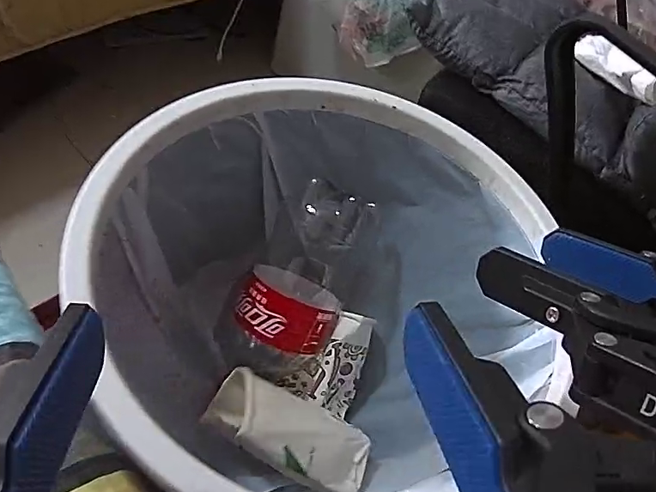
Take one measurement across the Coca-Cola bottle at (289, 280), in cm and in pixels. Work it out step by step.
Real size: about 5.6 cm
Edges: (258, 264), (341, 307)
Apparent size = sqrt((341 - 258)^2 + (307 - 264)^2) = 93 px
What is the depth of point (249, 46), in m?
1.183
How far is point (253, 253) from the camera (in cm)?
34.4
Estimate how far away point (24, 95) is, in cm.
99.8
